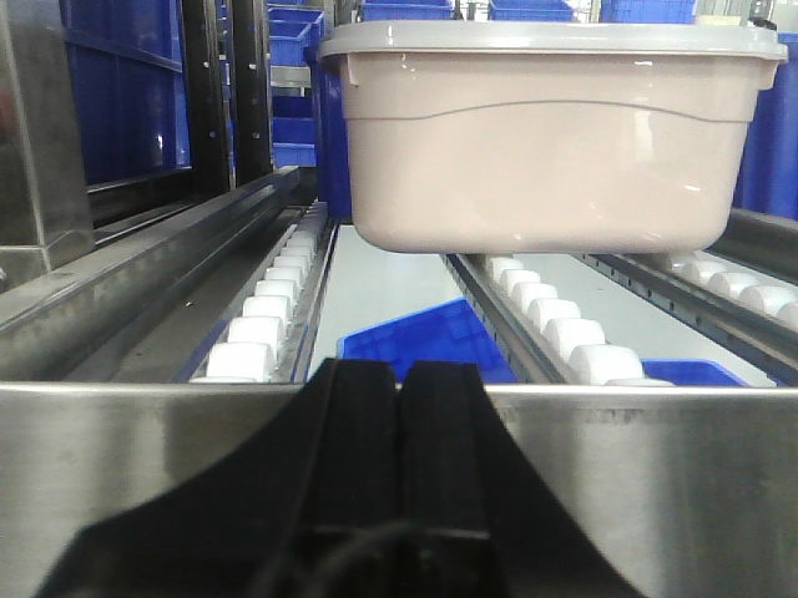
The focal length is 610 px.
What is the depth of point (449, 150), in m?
0.410
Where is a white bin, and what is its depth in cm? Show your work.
Position in the image: (538, 136)
Edge pixels: (348, 137), (745, 137)
Apparent span = 745 - 348 = 397 px
Physical span ≈ 28.6 cm
Distance = focal length × physical span / apparent span = 610 × 28.6 / 397 = 43.9 cm
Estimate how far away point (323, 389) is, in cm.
10.0
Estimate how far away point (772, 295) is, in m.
0.406
